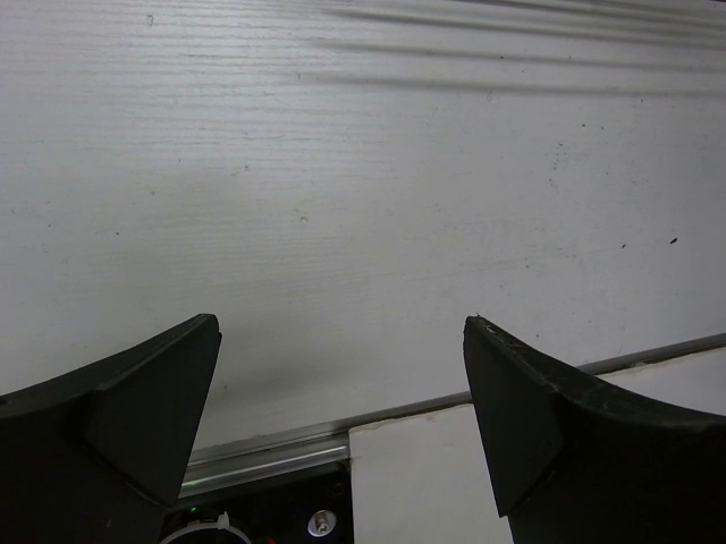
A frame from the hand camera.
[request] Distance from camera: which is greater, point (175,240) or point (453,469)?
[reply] point (453,469)
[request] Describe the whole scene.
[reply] A camera looks past two dark gripper fingers at a mostly bare white surface with faint grain and scattered specks. A metallic strip runs along the surface's lower edge, with a pale panel and part of a dark device beyond it. Soft dark streaks of shadow cross the upper right.
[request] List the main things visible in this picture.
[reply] There are two dark gripper fingers, a broad white surface, a metallic strip along its edge, a pale panel, and part of a dark device with a round metal fitting.
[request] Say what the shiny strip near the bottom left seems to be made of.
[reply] It seems to be made of metal.
